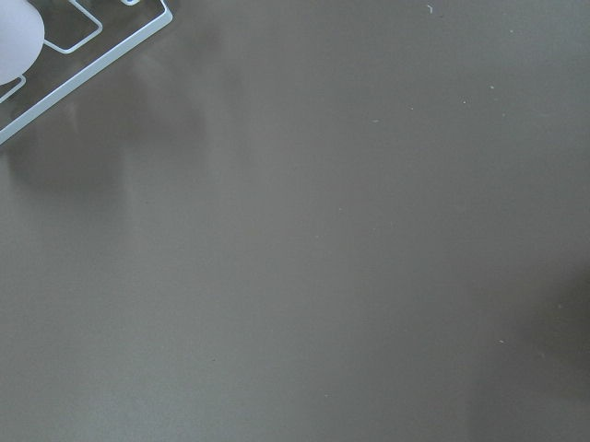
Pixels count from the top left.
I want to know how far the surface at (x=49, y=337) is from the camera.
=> It's roughly 39.3 cm from the lens.
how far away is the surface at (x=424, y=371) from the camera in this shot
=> I'd estimate 35.9 cm.
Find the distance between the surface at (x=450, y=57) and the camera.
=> Around 36.1 cm.
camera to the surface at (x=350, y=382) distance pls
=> Somewhere near 36.5 cm.
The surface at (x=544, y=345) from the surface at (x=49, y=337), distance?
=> Close to 43.2 cm.
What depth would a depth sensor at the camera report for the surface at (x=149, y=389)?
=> Looks like 38.3 cm.
